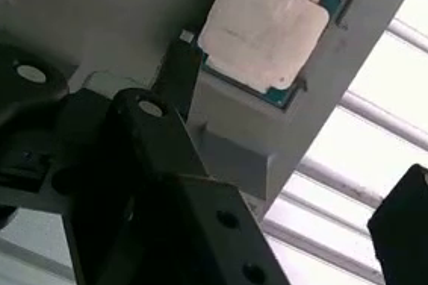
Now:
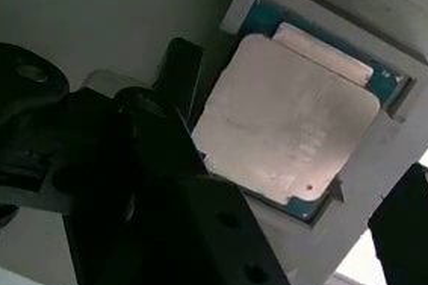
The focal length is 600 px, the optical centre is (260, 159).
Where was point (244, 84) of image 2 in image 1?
[233, 1]
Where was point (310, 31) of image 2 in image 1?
out of view
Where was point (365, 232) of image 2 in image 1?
[327, 125]
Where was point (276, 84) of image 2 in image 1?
[255, 1]
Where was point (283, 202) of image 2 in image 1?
[263, 91]
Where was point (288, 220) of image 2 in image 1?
[266, 106]
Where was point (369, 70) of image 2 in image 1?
out of view
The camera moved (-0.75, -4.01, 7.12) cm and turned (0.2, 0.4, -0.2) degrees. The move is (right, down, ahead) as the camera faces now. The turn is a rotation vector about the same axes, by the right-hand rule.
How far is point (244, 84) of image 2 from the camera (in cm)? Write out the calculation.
Match in image 1: (233, 1)
Lens distortion: small
With the camera's turn undone = (233, 1) rotated by (-0.2, -0.4, 0.2) degrees = (229, 3)
Parallax in y = 3 − 84 = -81 px
Pixels from centre = 3 − 159 = -156 px
Depth = (focal length × move down − pixels from centre × move ahead) / parallax = (600 × (-4.01) − (-156) × 7.12) / (-81) = (-2406 − (-1110.72)) / (-81) = -1295.28 / (-81) = 16.0 cm
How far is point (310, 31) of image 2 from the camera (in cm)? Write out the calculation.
Match in image 1: out of view, so can't triangulate
Depth by eye ≈ 15.8 cm
